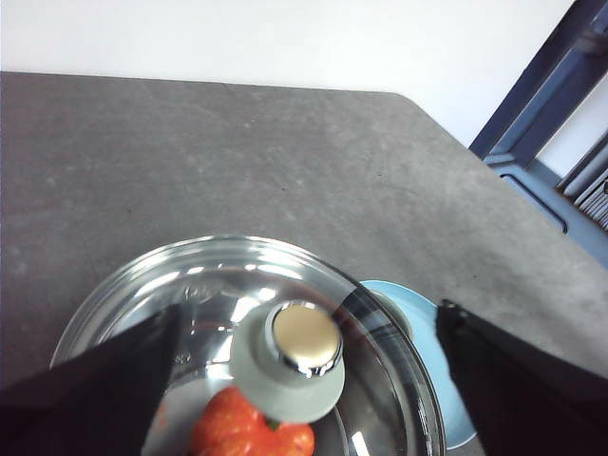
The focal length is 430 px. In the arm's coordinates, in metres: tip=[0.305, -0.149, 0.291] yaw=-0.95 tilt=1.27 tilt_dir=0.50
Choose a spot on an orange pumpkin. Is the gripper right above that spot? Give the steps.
Orange pumpkin: at (250, 435)
Spot straight below the gripper: below the image
Error right in the image ~ 0.021 m
Error up in the image ~ 0.043 m
Image right, in the arm's axes = (cos(yaw), sin(yaw)) = (cos(-0.95), sin(-0.95)) = (0.582, -0.813)
Image up, in the arm's axes = (-sin(yaw), cos(yaw)) = (0.813, 0.582)
Move = error right * image right + error up * image up = 0.021 * (0.582, -0.813) + 0.043 * (0.813, 0.582) = (0.047, 0.008) m
Goal = tip + move = (0.305, -0.149) + (0.047, 0.008) = (0.352, -0.141) m
Distance to move = sqrt(0.047**2 + 0.008**2) = 0.048 m
Lined up (within 0.02 m)? 0.048 >= 0.02, so no
